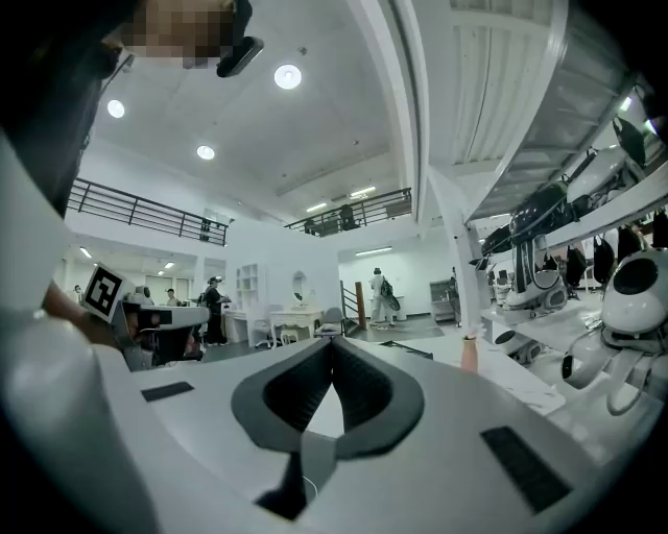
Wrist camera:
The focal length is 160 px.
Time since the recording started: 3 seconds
Question: Based on this photo, what's the distance between the surface at (268, 207) and the pinkish bottle at (469, 353)? In feet, please. Use a full sentence.
Answer: The vector from the surface at (268, 207) to the pinkish bottle at (469, 353) has a length of 27.4ft.

Question: Is the camera closer to the surface at (268, 207) than to the pinkish bottle at (469, 353)? Write 1 for yes and 0 for no.
Answer: 0

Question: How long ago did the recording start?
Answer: 3 seconds

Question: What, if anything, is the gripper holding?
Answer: The gripper does not appear to be holding anything.

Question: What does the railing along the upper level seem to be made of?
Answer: It seems to be made of dark metal bars.

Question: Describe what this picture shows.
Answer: A wide fisheye view past a dark gripper shows a bright white room with tables, people in the background, a railed upper level, and white robotic equipment on the right.

